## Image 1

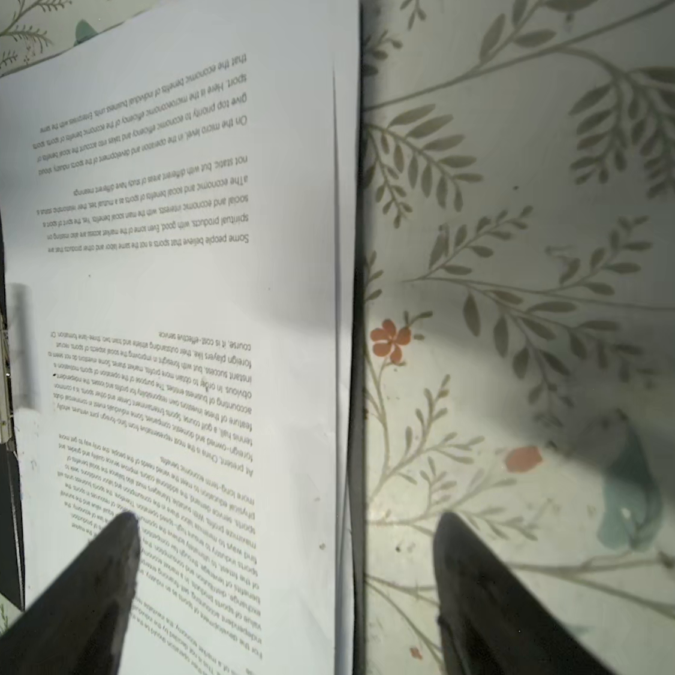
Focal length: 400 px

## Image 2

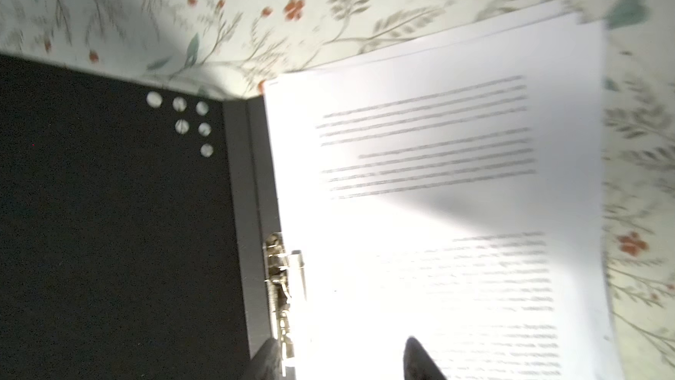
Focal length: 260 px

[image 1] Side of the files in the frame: left.
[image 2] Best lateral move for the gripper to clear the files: left.
